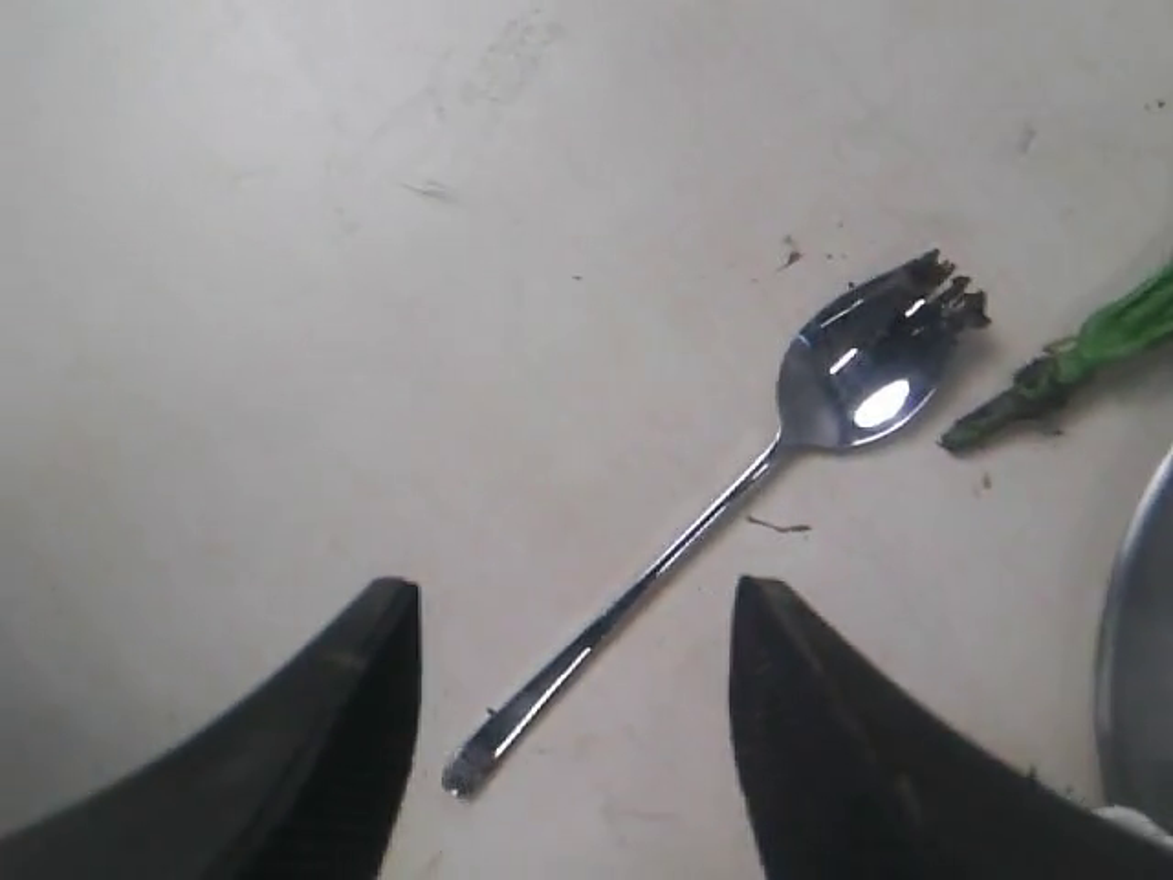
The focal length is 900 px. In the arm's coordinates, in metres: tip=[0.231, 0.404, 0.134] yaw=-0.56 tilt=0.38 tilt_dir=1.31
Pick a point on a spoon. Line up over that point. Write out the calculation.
Spoon: at (734, 495)
Where the gripper would land: (632, 518)
Offset right in the image: about 0.030 m
Offset up in the image: about 0.008 m
Image right, in the arm's axes = (cos(yaw), sin(yaw)) = (cos(-0.56), sin(-0.56)) = (0.847, -0.531)
Image up, in the arm's axes = (-sin(yaw), cos(yaw)) = (0.531, 0.847)
Move = offset right * image right + offset up * image up = 0.030 * (0.847, -0.531) + 0.008 * (0.531, 0.847) = (0.030, -0.009) m
Target = tip + move = (0.231, 0.404) + (0.030, -0.009) = (0.261, 0.395) m
Distance to move = sqrt(0.030^2 + (-0.009)^2) = 0.031 m
Lined up to begin with (within 0.02 m)? 0.031 >= 0.02, so no
